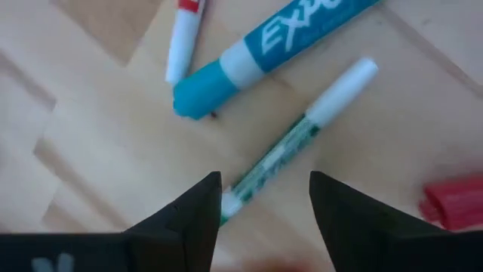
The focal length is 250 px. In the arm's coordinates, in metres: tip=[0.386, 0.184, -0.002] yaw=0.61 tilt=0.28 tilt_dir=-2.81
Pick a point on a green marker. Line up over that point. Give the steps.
Green marker: pixel (298, 147)
Going straight down, the gripper lands at: (265, 178)
Offset right in the picture: about 0.013 m
Offset up in the picture: about 0.015 m
Picture right, in the arm's axes = (cos(yaw), sin(yaw)) = (cos(0.61), sin(0.61)) = (0.820, 0.573)
Picture up, in the arm's axes = (-sin(yaw), cos(yaw)) = (-0.573, 0.820)
Move = offset right * picture right + offset up * picture up = 0.013 * (0.820, 0.573) + 0.015 * (-0.573, 0.820) = (0.002, 0.020) m
New position = tip + move = (0.386, 0.184) + (0.002, 0.020) = (0.388, 0.204) m
Distance to move = sqrt(0.002^2 + 0.020^2) = 0.02010 m
Lined up already (within 0.02 m)? 0.02010 >= 0.02, so no
